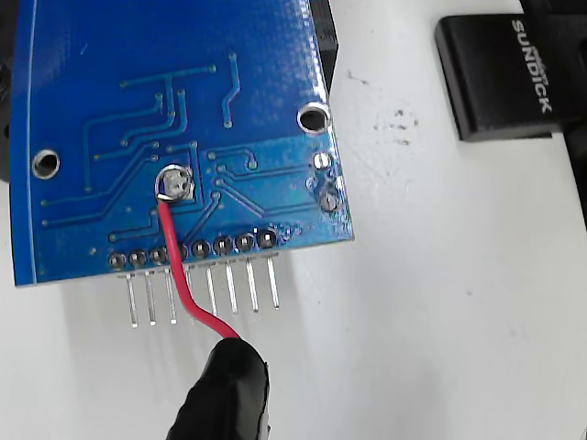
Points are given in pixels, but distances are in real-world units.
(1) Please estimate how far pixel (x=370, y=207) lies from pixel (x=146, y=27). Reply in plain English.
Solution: It's about 108 millimeters.
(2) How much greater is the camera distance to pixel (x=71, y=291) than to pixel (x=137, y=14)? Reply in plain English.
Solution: Roughly 57 millimeters.
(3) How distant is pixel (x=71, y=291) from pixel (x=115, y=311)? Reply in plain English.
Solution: About 20 millimeters.
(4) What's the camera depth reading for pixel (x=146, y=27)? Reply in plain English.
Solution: Roughly 163 millimeters.
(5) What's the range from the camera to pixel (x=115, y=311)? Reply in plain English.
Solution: The depth is 220 millimeters.
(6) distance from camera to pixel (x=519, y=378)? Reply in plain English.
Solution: 221 millimeters, roughly.
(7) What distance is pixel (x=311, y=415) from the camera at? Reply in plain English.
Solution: About 215 millimeters from the camera.
